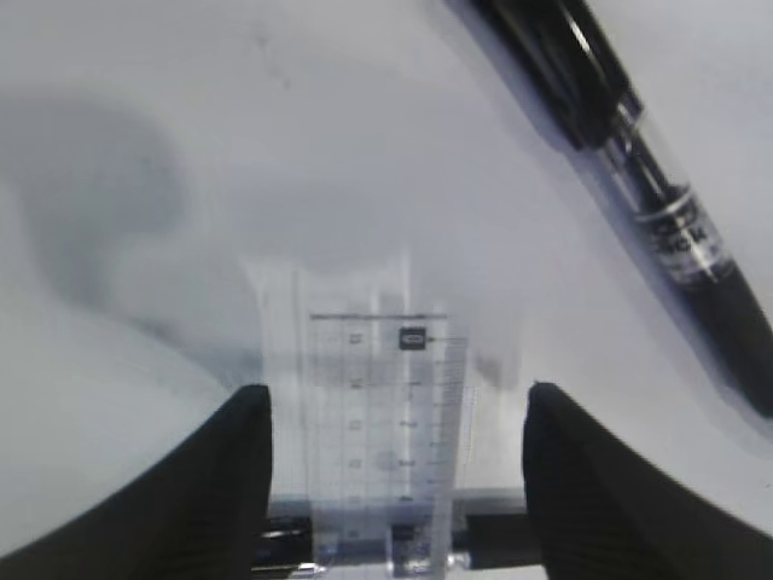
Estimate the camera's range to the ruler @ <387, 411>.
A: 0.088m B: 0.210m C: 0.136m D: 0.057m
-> C
